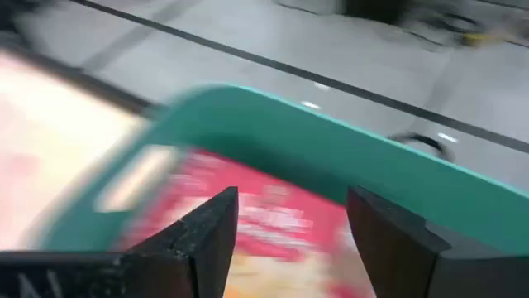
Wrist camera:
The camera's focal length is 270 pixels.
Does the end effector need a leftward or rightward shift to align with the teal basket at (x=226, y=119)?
Left, no doubt.
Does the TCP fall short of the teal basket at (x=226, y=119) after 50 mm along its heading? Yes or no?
Yes
